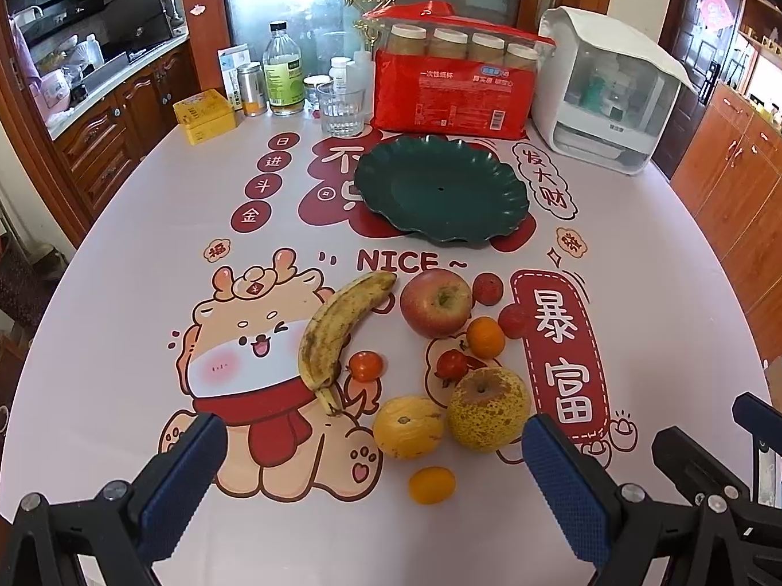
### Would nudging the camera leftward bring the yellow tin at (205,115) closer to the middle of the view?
yes

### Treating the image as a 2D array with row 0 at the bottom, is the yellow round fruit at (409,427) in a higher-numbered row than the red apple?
no

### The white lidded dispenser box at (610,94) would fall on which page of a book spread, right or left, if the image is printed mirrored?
left

